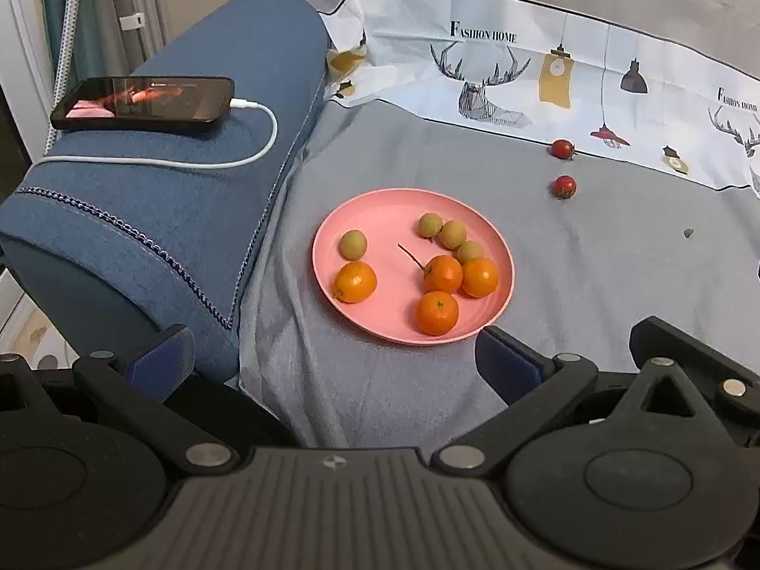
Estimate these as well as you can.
Q: For a 3.3 inches opening, is the pink plate narrow enough?
A: No
Q: Estimate how far from the lens the pink plate is. (in inches) Reply in plain English.
A: Relative to the camera, the pink plate sits at a depth of 18.7 inches.
Q: Need the closer of the red tomato at pixel (563, 189) and the phone to the camera. Reply in plain English.
A: Comparing the red tomato at pixel (563, 189) with the phone, the nearer to the camera is the phone.
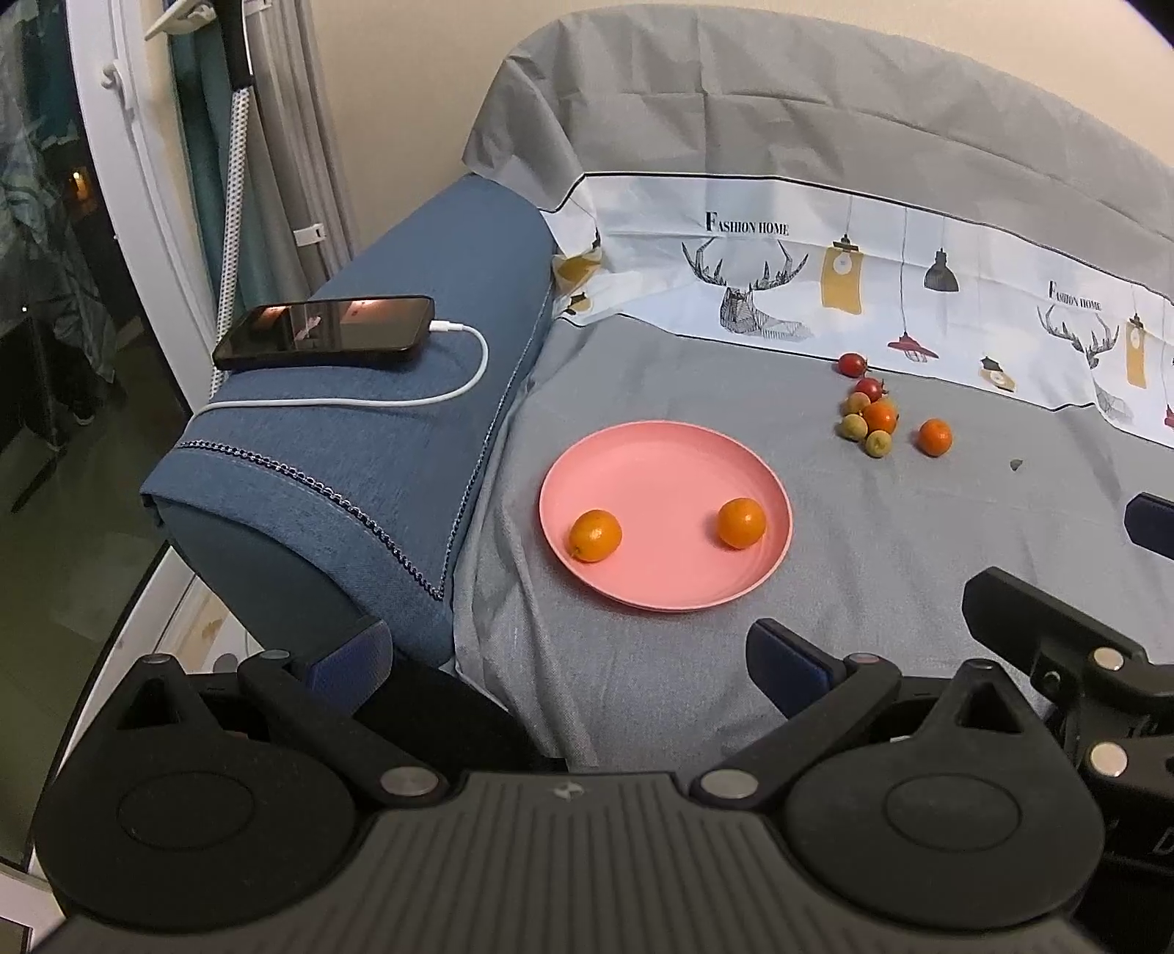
Q: Estimate how far from the lens the blue cushion at pixel (373, 494) is. (in inches) Reply in plain English.
A: Relative to the camera, the blue cushion at pixel (373, 494) sits at a depth of 11.6 inches.
Q: Need the closer of the pink plate and the grey sheet at pixel (613, 687) to the camera. Reply in plain English.
A: Comparing the pink plate with the grey sheet at pixel (613, 687), the nearer to the camera is the grey sheet.
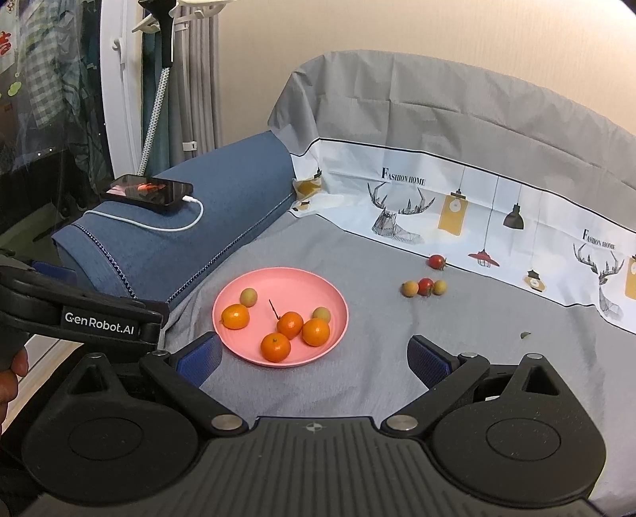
Q: Estimate how far from the lens the cherry tomato at pixel (436, 261) is. (in inches) Reply in plain English.
A: Relative to the camera, the cherry tomato at pixel (436, 261) sits at a depth of 22.3 inches.
Q: Need the closer of the printed backrest cloth and the plate to the camera. Reply in plain English.
A: Comparing the printed backrest cloth with the plate, the nearer to the camera is the plate.
